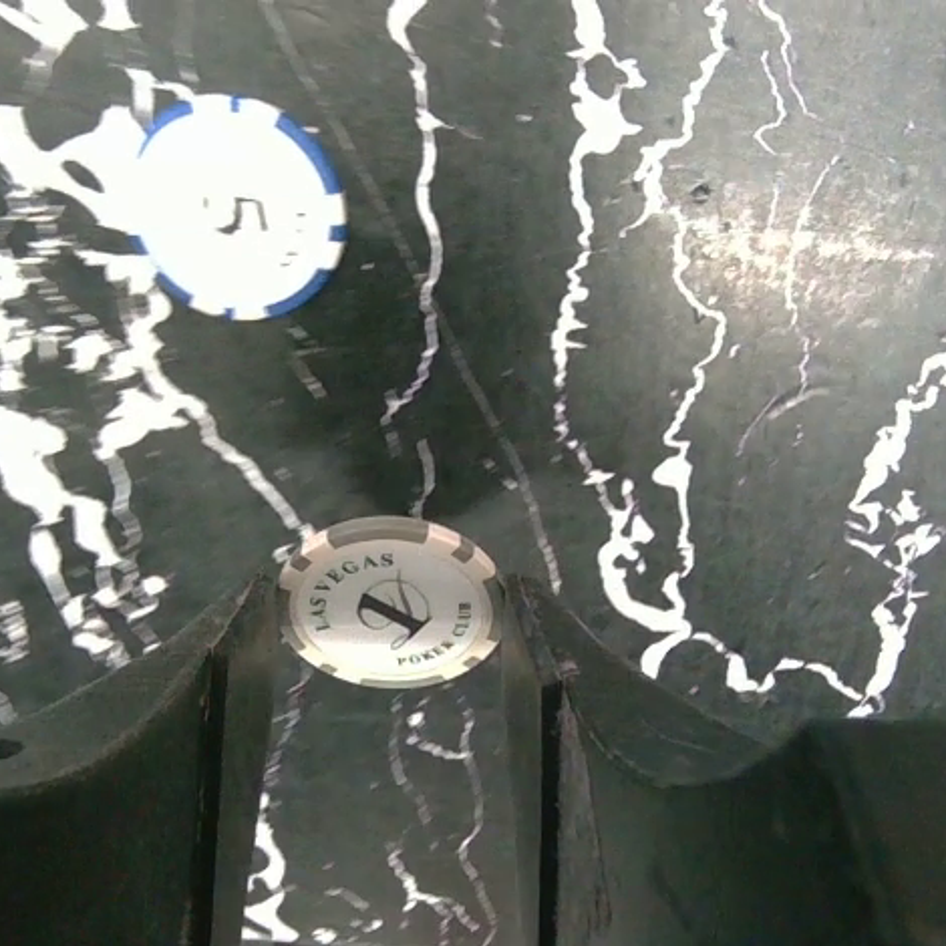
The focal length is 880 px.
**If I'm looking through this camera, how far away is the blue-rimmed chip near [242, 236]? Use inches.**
6.3 in

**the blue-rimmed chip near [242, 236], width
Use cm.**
3.7 cm

